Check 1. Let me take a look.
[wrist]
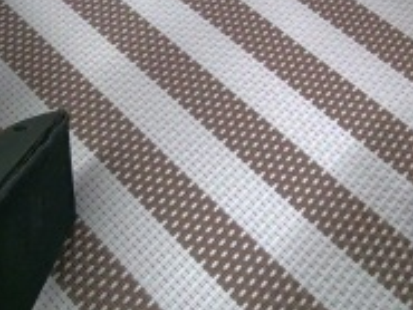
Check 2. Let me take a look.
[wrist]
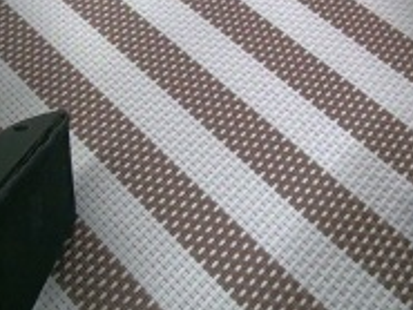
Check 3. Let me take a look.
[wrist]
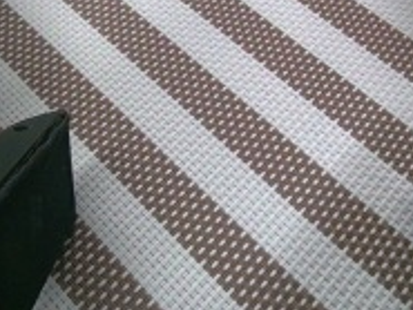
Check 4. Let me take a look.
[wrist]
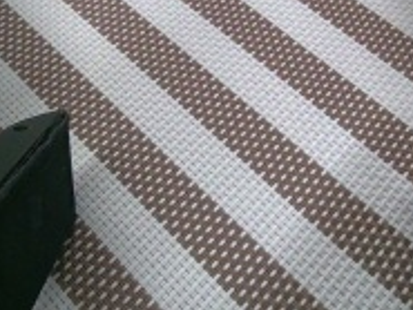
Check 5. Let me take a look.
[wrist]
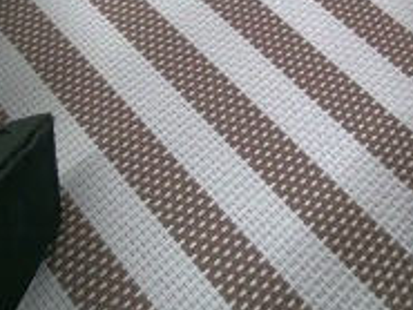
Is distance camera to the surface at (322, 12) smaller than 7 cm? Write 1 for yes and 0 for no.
0
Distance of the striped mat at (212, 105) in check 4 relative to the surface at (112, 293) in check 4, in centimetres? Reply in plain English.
Going straight from the surface at (112, 293) in check 4 to the striped mat at (212, 105) in check 4 covers 4.7 cm.
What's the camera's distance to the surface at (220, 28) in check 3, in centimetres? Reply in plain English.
The camera's distance to the surface at (220, 28) in check 3 comes out to 12.4 cm.
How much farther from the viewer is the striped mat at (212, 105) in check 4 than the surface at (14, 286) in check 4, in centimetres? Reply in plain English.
The depth of the striped mat at (212, 105) in check 4 minus the depth of the surface at (14, 286) in check 4 comes out to 4.5 cm.
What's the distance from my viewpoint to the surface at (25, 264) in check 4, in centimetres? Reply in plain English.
The camera is separated from the surface at (25, 264) in check 4 by 7.2 cm.
